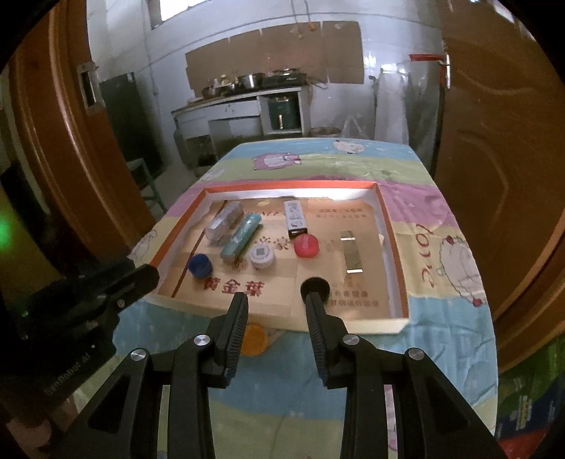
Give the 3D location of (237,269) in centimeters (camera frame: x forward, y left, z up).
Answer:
(26.2, 5.0, -3.4)

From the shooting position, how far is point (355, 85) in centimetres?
150.3

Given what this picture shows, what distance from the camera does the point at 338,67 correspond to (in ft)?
4.696

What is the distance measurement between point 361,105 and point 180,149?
1904 millimetres

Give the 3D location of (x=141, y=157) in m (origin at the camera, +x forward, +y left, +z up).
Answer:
(2.186, 1.706, 1.055)

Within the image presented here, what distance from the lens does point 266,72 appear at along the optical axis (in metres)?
1.614

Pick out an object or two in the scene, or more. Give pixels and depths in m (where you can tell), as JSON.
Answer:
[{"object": "clear box", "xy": [224, 221]}, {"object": "tray", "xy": [282, 288], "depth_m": 0.234}, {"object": "clear strip", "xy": [351, 251]}, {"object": "orange cap", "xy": [253, 339], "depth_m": 0.185}, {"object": "white box", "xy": [296, 219], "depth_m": 0.292}, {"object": "teal box", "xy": [242, 231], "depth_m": 0.287}]

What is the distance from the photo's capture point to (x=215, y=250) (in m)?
0.288

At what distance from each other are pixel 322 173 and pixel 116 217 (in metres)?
0.394

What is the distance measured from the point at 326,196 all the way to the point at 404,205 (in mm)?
135

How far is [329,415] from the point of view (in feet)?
0.438

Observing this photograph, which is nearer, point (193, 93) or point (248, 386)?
point (248, 386)

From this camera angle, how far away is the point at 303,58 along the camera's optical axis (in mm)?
1445

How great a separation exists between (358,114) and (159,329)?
7.042ft

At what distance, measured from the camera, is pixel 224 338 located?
0.262 ft

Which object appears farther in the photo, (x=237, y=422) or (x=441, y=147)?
(x=441, y=147)

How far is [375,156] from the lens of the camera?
1.501 ft

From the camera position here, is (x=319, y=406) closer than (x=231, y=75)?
Yes
